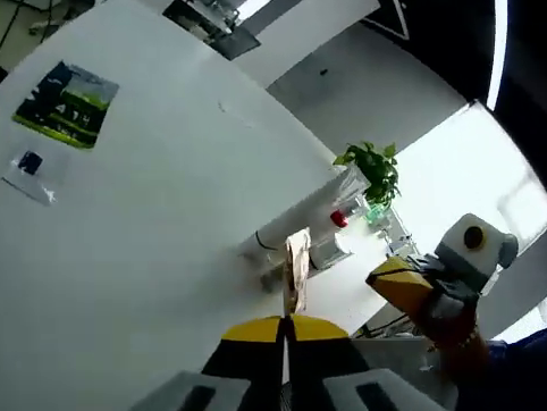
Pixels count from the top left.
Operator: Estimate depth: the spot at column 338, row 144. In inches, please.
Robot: 117 inches
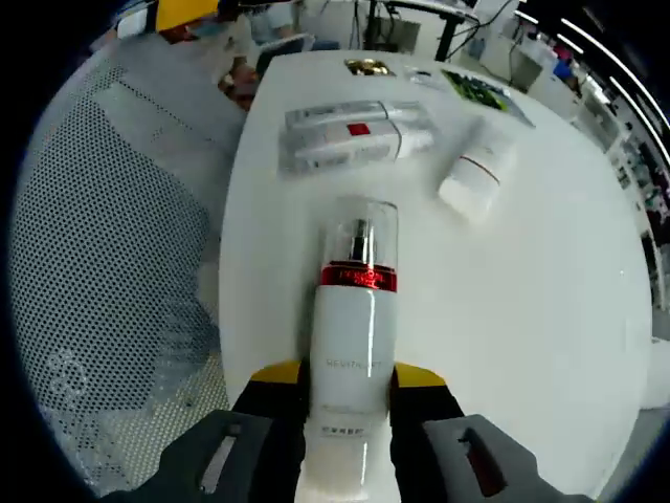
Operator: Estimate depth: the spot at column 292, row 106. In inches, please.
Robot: 7 inches
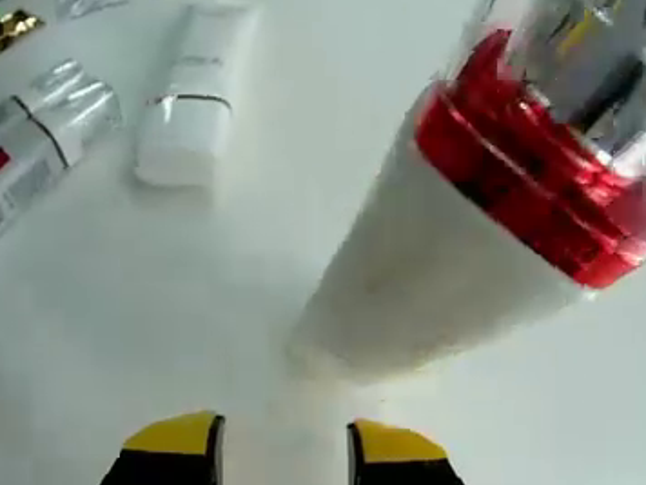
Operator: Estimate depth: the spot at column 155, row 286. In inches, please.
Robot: 6 inches
